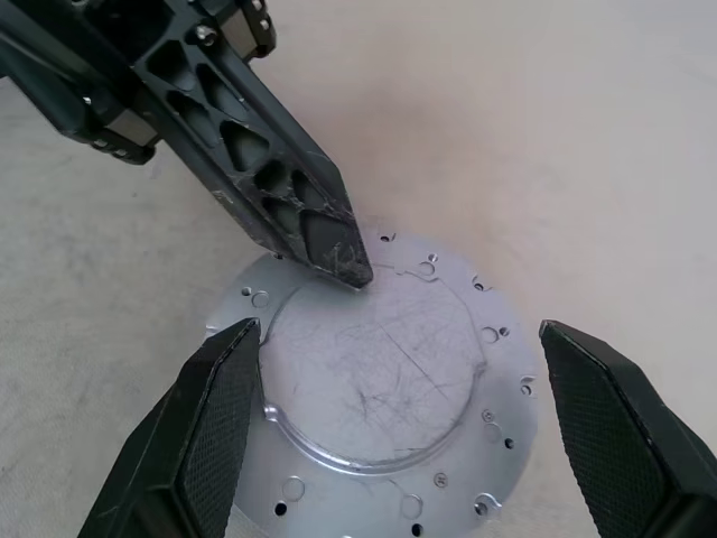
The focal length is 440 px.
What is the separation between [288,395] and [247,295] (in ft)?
0.092

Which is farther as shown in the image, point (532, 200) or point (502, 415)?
point (532, 200)

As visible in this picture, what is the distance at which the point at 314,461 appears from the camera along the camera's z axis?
0.094 metres

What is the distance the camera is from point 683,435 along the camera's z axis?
0.066m

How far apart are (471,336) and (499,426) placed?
22 mm

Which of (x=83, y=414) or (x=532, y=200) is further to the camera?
(x=532, y=200)

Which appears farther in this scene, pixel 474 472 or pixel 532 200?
pixel 532 200

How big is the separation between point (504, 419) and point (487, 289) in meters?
0.034

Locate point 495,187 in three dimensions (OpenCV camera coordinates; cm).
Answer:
(5.6, -3.2, 17.5)

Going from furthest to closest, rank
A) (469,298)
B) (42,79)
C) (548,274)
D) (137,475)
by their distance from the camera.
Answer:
(548,274) → (469,298) → (42,79) → (137,475)

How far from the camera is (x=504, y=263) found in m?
0.154

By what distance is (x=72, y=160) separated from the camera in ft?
0.535

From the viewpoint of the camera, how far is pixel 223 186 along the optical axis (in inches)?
3.94

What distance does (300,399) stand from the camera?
0.328 ft

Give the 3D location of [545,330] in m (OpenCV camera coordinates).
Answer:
(0.044, 0.014, 0.102)

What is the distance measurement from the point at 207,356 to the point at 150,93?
0.188ft

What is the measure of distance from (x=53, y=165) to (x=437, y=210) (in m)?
0.143

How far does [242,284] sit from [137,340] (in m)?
0.042

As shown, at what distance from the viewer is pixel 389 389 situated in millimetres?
101

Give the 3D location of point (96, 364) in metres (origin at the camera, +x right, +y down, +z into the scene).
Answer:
(-0.073, 0.027, 0.124)

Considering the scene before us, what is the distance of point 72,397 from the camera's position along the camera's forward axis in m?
0.119

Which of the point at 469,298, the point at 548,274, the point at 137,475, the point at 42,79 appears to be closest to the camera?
the point at 137,475

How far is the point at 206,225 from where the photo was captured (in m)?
0.154
